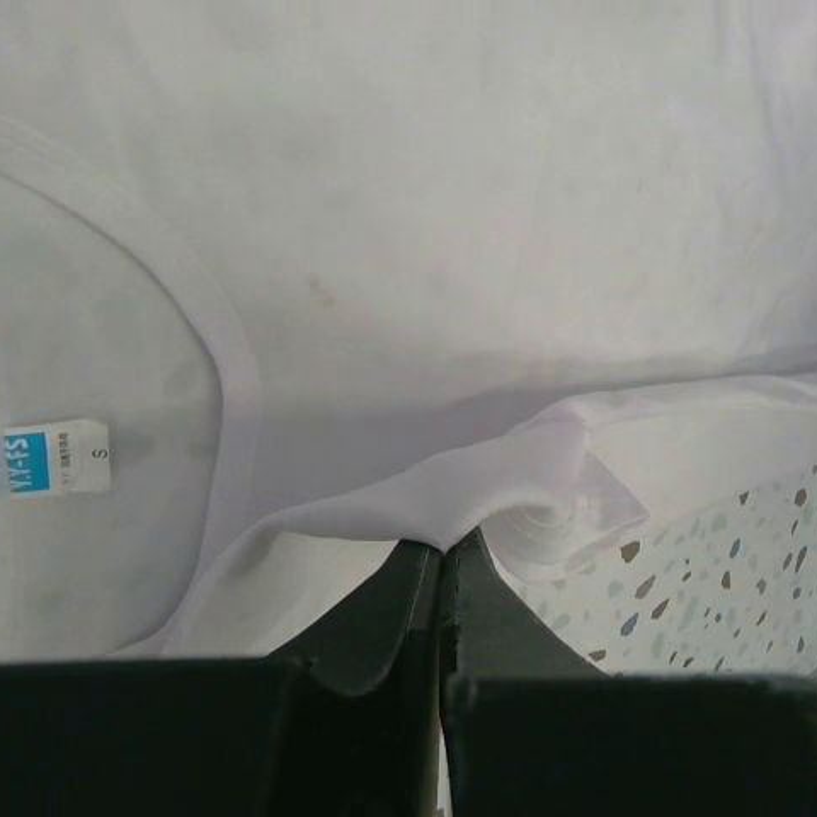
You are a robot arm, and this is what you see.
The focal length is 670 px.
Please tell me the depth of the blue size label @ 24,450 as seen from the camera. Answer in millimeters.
It's 195mm away.
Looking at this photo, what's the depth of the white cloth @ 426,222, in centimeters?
Close to 26.3cm.
